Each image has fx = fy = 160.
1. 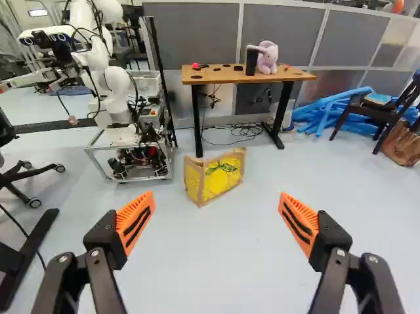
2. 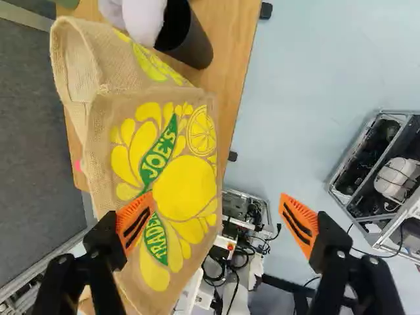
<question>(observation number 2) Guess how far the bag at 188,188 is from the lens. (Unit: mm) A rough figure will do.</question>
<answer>394 mm</answer>
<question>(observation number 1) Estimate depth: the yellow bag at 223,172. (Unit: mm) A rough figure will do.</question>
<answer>1174 mm</answer>
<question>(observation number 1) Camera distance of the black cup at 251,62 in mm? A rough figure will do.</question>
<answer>1167 mm</answer>
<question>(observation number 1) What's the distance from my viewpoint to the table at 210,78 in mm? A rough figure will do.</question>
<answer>1166 mm</answer>
